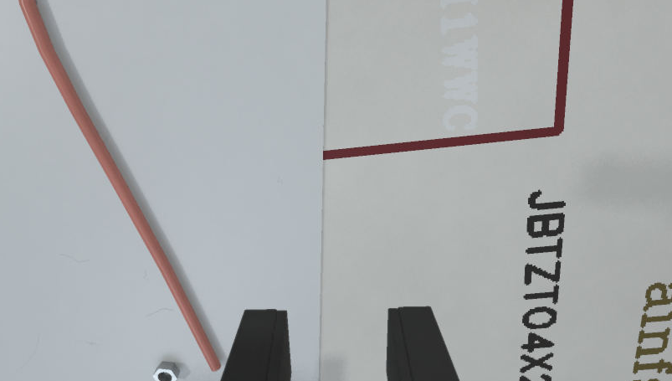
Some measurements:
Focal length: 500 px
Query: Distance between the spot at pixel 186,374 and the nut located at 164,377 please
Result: About 1.0 centimeters.
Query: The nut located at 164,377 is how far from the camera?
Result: About 23.1 centimeters.
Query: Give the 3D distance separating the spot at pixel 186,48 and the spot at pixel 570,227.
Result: About 16.2 centimeters.
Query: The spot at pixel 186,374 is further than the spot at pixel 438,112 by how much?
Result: About 4.9 centimeters.
